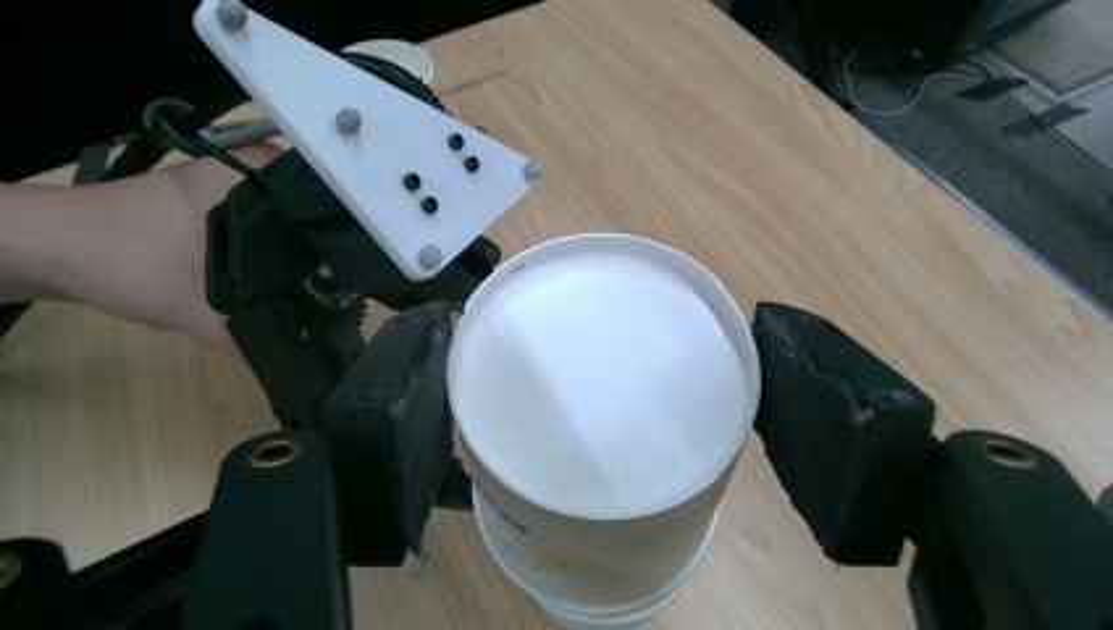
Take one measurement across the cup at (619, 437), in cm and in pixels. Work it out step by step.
Physical span: about 4.6 cm
Edge pixels: (450, 379), (730, 475)
Span in the image = sqrt((730 - 450)^2 + (475 - 379)^2) = 296 px
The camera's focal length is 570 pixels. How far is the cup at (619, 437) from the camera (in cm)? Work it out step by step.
Distance = focal length * physical span / span in the image = 570 * 4.6 / 296 = 8.9 cm
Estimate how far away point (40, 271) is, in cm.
19.8
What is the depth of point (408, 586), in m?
0.270
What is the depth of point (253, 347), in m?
0.173
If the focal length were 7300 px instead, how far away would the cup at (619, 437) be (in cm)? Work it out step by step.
Distance = focal length * physical span / span in the image = 7300 * 4.6 / 296 = 113.4 cm
